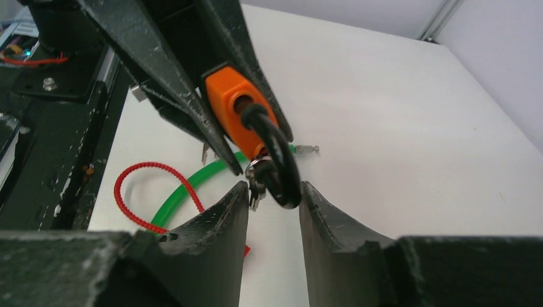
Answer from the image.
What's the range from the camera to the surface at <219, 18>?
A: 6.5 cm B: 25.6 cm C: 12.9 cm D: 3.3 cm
C
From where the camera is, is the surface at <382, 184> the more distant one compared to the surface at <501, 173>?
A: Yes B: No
B
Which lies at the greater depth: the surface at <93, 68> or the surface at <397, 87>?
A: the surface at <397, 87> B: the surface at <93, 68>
A
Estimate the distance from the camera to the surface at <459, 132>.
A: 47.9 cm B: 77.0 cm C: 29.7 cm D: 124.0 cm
A
